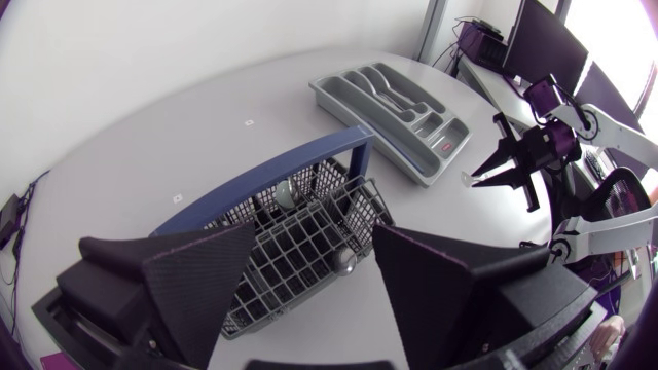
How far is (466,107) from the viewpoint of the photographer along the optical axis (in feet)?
2.174

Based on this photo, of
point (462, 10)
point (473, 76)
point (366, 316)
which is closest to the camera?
point (366, 316)

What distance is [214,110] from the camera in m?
0.532

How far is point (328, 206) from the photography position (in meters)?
0.251

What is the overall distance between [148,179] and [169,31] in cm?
39.3

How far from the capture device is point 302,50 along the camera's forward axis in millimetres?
780

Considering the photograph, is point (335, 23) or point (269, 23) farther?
point (335, 23)

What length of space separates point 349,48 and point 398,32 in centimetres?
39.6

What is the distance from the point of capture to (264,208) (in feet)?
0.816

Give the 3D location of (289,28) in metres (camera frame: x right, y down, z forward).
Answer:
(-0.101, -0.467, 0.679)

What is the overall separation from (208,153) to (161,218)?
0.166 meters

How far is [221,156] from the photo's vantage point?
44.1 cm

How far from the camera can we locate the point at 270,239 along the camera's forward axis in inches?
8.24

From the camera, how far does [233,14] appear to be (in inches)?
20.96

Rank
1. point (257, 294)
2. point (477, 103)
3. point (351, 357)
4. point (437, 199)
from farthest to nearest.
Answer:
point (477, 103), point (437, 199), point (351, 357), point (257, 294)

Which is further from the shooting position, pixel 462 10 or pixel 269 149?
pixel 462 10

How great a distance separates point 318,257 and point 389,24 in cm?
109.8

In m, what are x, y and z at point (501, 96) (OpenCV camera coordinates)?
(0.844, -0.332, 0.803)

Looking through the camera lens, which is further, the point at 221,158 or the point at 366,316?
the point at 221,158

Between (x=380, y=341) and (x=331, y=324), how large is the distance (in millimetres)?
78

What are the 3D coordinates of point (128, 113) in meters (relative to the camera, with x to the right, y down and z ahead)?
(-0.570, -0.161, 0.508)

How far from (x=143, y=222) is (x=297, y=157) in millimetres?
362

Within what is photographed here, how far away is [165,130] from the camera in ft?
1.570
